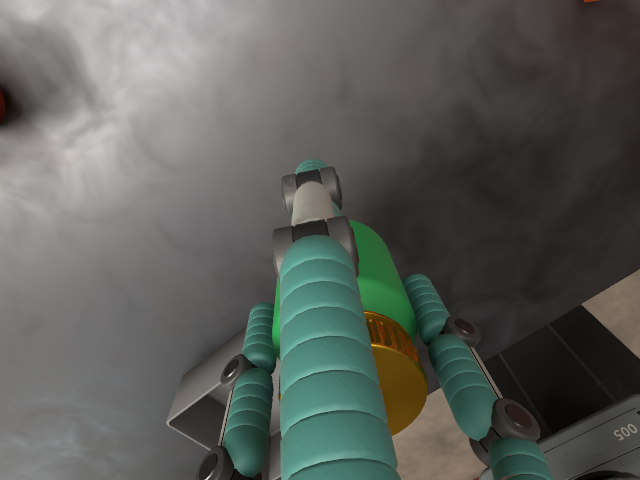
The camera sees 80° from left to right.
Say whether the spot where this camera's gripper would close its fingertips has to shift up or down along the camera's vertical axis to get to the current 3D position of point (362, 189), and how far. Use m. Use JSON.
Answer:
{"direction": "up", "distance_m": 0.060}

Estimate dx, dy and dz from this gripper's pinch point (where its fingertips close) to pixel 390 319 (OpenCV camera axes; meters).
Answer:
(0.021, 0.014, -0.027)

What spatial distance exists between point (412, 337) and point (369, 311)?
33mm

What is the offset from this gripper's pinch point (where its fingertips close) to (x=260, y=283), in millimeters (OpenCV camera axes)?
(-64, 25, 191)

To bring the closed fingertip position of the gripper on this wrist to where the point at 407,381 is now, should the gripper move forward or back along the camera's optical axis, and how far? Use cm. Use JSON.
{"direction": "back", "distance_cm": 3.6}

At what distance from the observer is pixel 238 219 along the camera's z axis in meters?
0.34

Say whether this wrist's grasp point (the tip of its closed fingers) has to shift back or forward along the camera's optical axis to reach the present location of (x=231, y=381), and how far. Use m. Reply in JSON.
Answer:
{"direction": "back", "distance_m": 0.020}

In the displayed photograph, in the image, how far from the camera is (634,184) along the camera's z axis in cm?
33.5

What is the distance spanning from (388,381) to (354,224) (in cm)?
9.0

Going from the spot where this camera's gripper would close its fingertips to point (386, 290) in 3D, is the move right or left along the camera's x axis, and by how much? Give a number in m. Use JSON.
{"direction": "right", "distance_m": 0.021}

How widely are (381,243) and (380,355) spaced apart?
8.2 centimetres

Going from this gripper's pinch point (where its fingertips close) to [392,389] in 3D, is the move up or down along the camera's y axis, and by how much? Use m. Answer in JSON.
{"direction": "down", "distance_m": 0.039}

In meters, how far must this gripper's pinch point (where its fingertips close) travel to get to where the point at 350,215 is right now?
0.17

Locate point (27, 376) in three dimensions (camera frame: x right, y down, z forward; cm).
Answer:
(-31.4, 14.6, 40.8)

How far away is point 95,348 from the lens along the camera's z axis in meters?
0.39

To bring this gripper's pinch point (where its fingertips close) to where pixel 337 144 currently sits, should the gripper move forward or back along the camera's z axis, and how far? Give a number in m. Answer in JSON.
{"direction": "forward", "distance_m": 0.133}

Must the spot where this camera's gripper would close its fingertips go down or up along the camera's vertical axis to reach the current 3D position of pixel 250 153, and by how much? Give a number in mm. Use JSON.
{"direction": "up", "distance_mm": 87}

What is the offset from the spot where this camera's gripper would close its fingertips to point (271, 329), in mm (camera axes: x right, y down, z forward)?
(-29, 25, 3)

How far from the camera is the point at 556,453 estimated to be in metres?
0.49

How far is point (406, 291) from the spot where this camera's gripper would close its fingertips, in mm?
37
